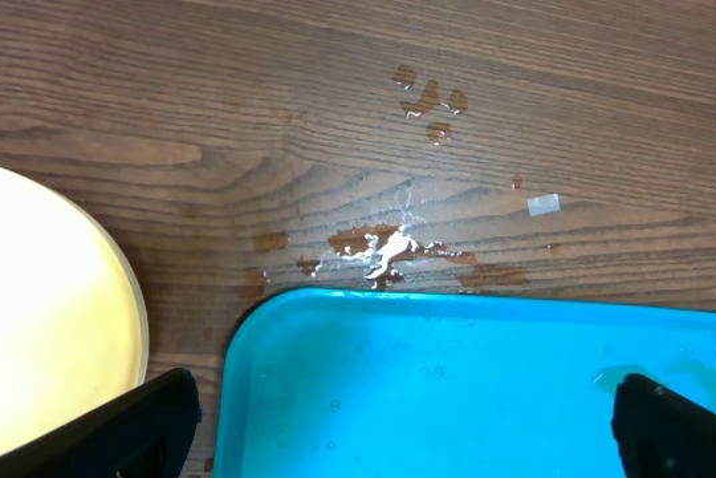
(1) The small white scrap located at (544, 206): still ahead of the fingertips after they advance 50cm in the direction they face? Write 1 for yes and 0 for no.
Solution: 0
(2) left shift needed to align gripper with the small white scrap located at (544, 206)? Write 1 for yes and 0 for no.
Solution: 0
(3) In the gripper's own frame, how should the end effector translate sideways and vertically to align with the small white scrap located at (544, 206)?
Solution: 9.9cm to the right, then 4.3cm down
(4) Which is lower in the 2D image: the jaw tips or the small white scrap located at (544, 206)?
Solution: the jaw tips
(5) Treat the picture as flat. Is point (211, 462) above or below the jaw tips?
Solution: below
